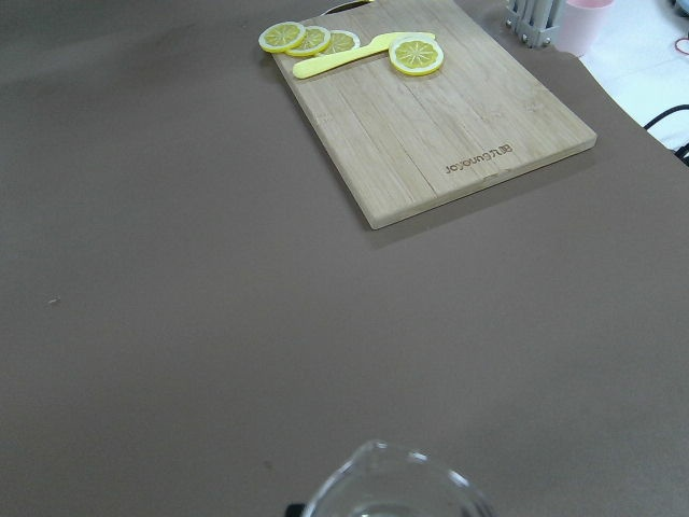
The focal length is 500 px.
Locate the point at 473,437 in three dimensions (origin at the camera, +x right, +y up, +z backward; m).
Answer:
(0.088, -0.125, -0.344)

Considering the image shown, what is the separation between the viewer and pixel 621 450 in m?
0.333

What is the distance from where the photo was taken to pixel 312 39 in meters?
0.583

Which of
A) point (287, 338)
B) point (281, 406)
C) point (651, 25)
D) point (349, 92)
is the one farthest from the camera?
point (651, 25)

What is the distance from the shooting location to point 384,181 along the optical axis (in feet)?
1.510

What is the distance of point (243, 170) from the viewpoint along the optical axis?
50.3 centimetres

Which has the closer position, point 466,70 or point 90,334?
point 90,334

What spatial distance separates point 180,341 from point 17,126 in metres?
0.364

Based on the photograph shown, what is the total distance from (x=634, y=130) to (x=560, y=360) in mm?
275

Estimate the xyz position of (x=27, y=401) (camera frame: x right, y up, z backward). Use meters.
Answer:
(-0.242, -0.110, -0.377)

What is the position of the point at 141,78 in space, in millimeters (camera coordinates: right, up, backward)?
(-247, 217, -603)

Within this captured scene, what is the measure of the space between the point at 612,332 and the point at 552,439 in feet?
0.331

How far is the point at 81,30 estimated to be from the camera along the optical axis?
67.3 centimetres

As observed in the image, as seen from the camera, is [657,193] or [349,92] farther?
[349,92]

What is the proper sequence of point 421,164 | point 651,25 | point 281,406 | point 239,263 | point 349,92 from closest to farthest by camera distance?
1. point 281,406
2. point 239,263
3. point 421,164
4. point 349,92
5. point 651,25

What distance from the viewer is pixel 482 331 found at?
38.8 cm

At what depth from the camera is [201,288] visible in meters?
0.426

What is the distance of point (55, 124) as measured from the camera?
1.846 feet

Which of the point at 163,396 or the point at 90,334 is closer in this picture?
the point at 163,396

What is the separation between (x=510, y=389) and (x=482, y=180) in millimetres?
191

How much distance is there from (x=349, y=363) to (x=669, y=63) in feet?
2.234

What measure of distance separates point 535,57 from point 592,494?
1.506 ft

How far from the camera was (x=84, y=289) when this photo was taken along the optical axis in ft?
1.419
